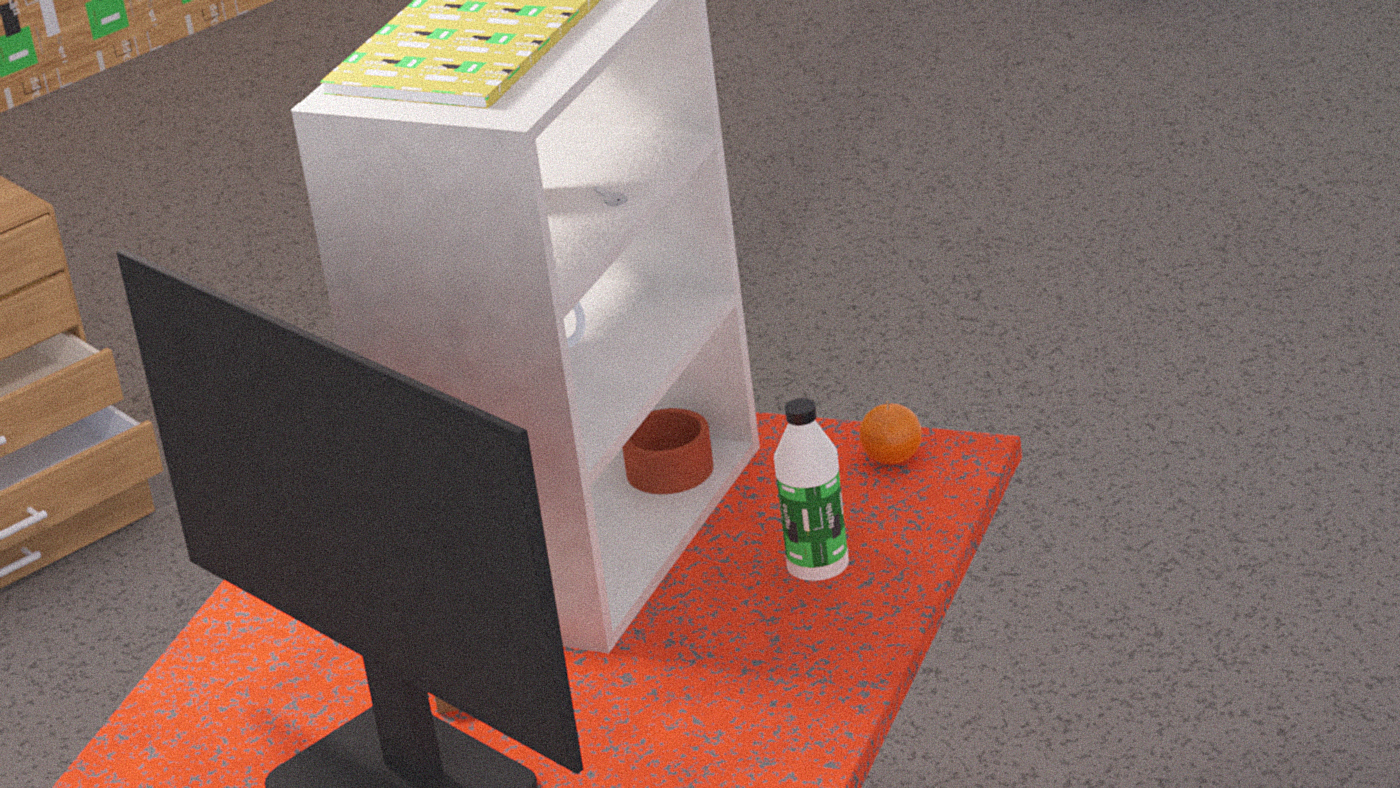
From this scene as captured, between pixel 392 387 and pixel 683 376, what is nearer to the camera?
pixel 392 387

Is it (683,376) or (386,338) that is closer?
(386,338)

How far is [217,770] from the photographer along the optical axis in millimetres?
2830

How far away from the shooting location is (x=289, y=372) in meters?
2.575

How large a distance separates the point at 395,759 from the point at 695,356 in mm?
606

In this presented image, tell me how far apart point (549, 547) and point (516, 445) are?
1.720ft

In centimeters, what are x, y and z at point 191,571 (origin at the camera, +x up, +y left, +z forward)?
(-26.7, 76.4, 456.3)

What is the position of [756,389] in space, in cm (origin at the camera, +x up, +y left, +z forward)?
(0.7, -9.0, 483.5)

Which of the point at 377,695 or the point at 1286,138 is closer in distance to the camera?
the point at 377,695

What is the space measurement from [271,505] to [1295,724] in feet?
5.668

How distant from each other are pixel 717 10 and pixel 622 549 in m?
3.234

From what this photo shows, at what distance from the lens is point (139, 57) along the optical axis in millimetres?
6272

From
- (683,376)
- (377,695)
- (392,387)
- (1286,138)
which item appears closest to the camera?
(392,387)

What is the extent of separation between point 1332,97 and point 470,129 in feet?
10.332

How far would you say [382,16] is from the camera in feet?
20.711

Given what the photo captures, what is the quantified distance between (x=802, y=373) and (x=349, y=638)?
7.278 feet

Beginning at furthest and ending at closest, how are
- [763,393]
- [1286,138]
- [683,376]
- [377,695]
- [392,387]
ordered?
[1286,138]
[763,393]
[683,376]
[377,695]
[392,387]

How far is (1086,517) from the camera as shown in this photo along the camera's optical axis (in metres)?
4.415

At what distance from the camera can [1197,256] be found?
504.4 cm

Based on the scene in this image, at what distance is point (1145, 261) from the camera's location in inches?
198.81

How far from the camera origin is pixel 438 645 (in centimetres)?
259.8

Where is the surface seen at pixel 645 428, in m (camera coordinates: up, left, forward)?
(-0.036, 0.057, 3.176)

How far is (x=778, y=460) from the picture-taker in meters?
2.938
